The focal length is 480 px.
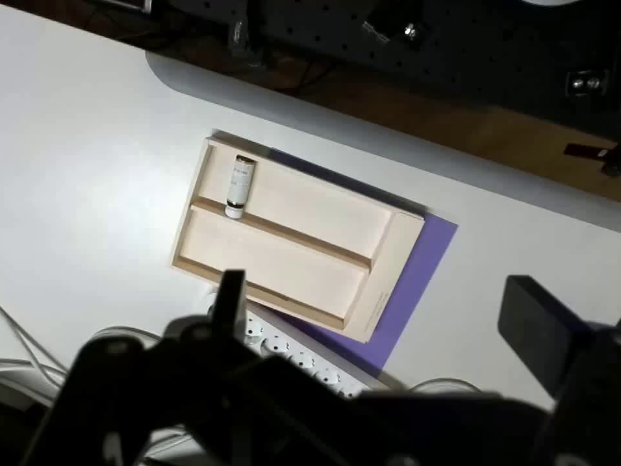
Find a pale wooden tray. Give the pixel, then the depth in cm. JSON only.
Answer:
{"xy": [275, 256], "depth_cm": 63.2}

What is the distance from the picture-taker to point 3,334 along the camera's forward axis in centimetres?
68.4

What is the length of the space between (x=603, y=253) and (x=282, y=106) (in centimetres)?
44.4

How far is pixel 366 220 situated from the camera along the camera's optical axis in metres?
0.62

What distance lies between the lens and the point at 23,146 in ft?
1.98

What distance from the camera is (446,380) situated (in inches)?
26.98

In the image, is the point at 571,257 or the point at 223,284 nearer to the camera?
the point at 223,284

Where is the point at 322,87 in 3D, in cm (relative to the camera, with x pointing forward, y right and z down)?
(135.3, 3.3, -41.2)

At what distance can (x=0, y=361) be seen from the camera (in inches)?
27.44

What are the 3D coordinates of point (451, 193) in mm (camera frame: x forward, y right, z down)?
(607, 176, -50)

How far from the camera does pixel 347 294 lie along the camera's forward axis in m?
0.65

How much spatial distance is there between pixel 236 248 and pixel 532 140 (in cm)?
112.0

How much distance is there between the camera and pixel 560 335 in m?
0.13

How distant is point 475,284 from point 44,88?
1.988 ft

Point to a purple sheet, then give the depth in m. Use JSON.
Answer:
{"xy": [415, 279], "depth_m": 0.642}

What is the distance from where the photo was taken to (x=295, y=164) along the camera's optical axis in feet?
1.97

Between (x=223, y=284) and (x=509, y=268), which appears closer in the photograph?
(x=223, y=284)

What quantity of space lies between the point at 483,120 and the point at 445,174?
0.92 m

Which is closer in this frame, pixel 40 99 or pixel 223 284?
pixel 223 284
